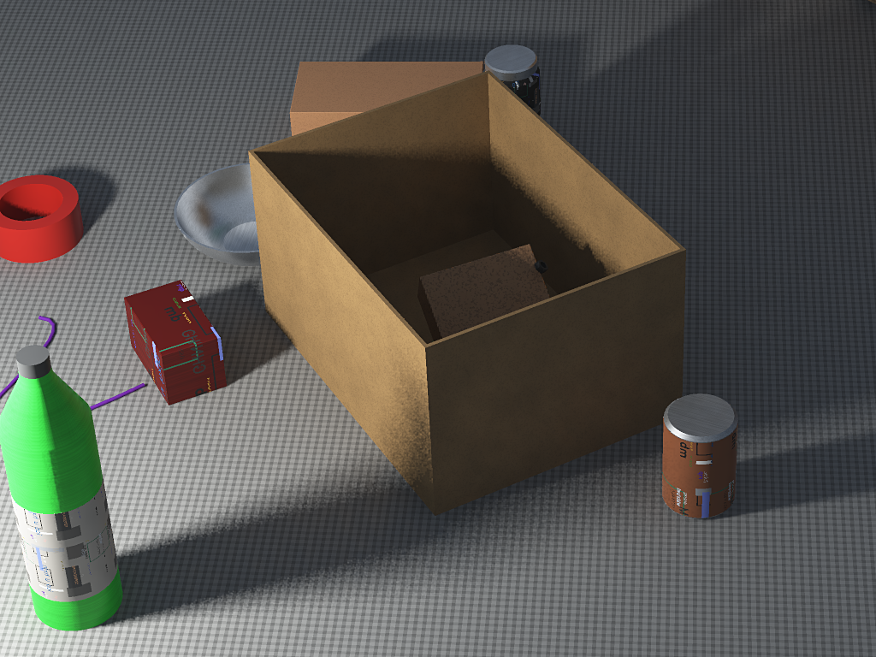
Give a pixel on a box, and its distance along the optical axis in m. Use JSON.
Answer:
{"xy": [175, 342], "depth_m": 2.599}

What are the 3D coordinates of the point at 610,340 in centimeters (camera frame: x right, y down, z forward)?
(17.5, 1.2, 245.6)

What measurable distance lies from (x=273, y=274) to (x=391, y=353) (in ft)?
0.99

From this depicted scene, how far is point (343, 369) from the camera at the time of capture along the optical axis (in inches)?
101.29

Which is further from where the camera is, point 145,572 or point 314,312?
point 314,312

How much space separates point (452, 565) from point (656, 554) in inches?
8.03

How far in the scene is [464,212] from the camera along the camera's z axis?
2812 mm

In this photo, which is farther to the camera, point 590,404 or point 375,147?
point 375,147

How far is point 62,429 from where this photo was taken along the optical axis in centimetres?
222.0

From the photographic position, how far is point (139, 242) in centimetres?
286.5

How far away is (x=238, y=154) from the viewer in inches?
118.19

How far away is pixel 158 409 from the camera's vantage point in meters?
2.62

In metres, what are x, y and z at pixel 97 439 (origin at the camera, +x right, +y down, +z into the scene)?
(-0.364, 0.118, 2.586)

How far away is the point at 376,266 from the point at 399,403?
1.214 feet

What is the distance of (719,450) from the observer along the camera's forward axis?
2391mm

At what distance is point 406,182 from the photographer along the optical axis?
2.74 m

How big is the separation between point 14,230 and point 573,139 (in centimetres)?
69.6
